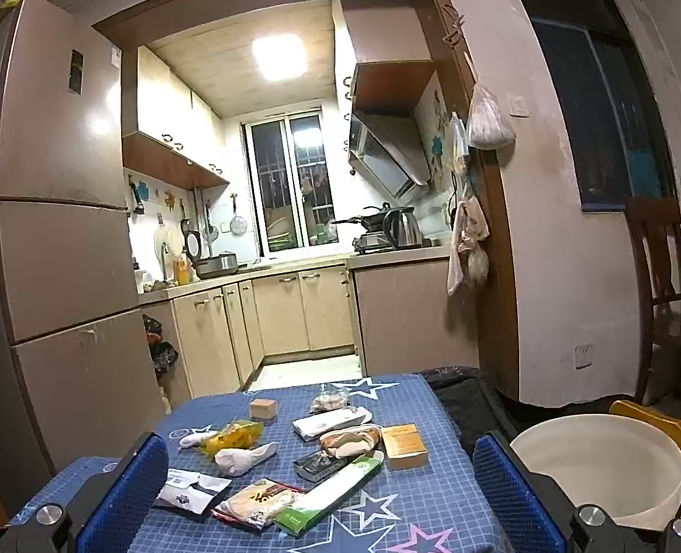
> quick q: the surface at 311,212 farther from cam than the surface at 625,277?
Yes.
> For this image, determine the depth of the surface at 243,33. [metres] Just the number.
2.01
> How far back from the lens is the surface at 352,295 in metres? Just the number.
1.63
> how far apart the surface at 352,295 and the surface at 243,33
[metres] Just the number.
1.81
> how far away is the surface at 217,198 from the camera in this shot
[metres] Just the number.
3.41
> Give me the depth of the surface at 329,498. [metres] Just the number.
0.39
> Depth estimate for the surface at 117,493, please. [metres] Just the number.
0.08
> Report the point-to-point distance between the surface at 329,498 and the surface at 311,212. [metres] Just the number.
3.34
